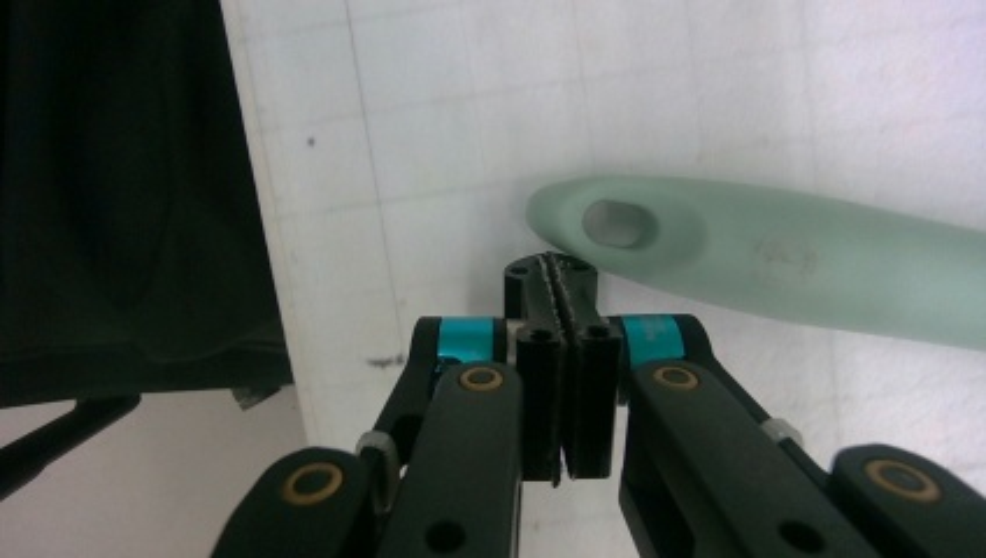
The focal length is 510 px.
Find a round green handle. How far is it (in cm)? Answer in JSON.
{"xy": [791, 256], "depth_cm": 9.3}
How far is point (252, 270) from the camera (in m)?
0.240
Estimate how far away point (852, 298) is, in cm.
9.4
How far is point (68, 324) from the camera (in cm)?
26.0
